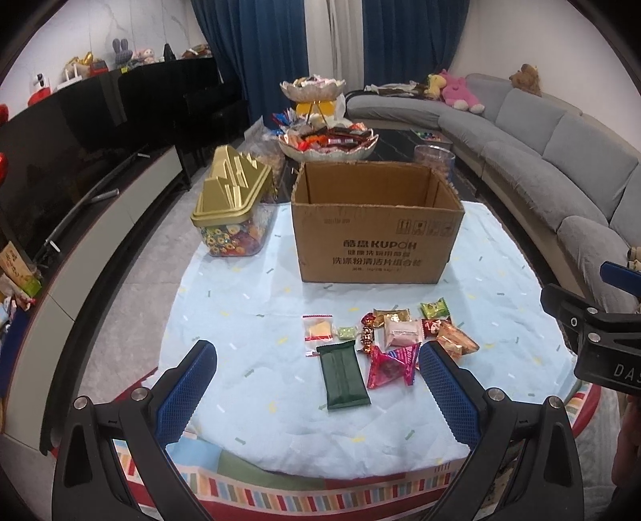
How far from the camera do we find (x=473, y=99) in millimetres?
1525

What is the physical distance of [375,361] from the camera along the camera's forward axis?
295 millimetres

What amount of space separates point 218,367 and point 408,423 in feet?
0.876

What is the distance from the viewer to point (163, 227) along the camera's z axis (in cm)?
134.5

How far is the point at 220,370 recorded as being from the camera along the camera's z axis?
1.027 ft

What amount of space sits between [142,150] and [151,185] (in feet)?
1.483

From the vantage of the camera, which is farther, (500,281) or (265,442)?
(500,281)

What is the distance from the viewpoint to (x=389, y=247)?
0.335m

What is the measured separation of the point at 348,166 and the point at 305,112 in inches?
43.44

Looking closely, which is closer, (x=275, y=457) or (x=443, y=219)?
(x=275, y=457)

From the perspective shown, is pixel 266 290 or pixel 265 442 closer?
pixel 265 442

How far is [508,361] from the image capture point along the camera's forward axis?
274 millimetres

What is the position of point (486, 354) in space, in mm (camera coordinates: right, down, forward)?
(252, 122, 290)

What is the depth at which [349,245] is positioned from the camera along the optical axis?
33.9cm

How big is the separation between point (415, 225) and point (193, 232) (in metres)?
1.293

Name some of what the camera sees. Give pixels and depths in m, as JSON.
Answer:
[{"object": "loose snacks", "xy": [403, 331], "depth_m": 0.311}]

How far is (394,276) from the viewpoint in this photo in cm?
38.1

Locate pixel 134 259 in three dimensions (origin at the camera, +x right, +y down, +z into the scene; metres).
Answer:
(-1.075, -0.074, 1.154)
